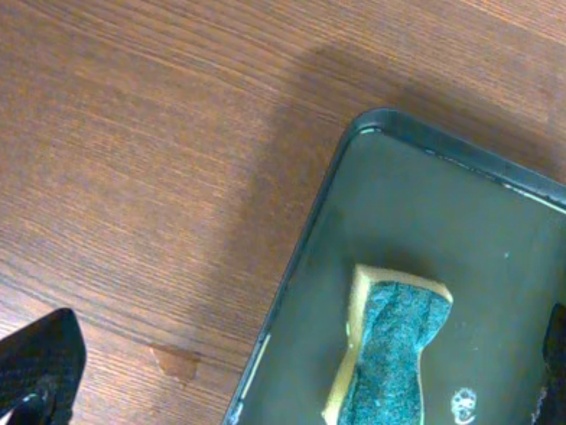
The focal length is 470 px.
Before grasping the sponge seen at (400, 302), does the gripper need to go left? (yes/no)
no

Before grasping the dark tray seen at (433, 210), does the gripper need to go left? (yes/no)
no

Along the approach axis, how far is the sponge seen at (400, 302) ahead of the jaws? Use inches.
~5in

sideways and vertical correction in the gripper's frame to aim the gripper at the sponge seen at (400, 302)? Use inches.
right by 2in / down by 4in

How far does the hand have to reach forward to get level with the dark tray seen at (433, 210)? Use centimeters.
~18cm

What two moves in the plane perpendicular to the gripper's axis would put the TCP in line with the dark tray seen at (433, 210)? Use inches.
right by 3in / down by 3in

